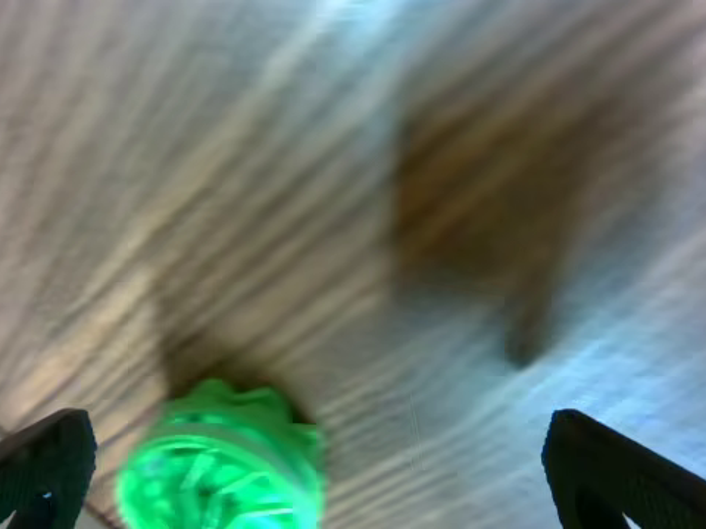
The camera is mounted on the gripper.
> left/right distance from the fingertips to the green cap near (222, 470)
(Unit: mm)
20 millimeters left.
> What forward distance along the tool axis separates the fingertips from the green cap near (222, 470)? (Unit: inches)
0.3 inches.
